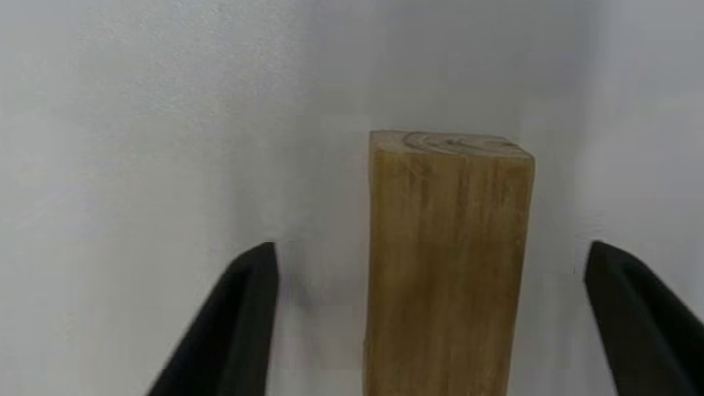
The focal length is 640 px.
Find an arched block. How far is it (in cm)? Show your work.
Pixel: (448, 283)
Edges: (368, 283), (519, 287)
Size in the image = √((519 − 368)² + (287 − 283)²) = 151 px
Actual size ≈ 2.8 cm
Depth = focal length × actual size / size in the image = 640 × 2.8 / 151 = 11.9 cm
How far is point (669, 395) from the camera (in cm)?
9.3
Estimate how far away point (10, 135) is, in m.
0.129
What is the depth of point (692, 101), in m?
0.139
